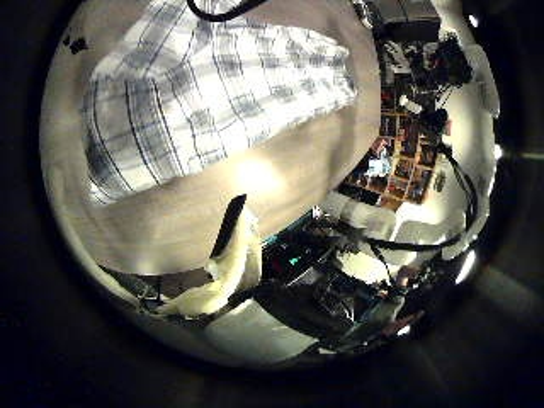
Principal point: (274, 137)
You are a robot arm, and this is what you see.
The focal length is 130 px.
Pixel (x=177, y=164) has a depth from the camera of 10.7cm.
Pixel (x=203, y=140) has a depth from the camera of 12.7cm.
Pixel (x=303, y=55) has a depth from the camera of 21.3cm.
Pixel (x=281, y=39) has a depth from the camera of 17.9cm.
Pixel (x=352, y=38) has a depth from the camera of 37.7cm.
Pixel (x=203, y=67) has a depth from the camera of 12.9cm.
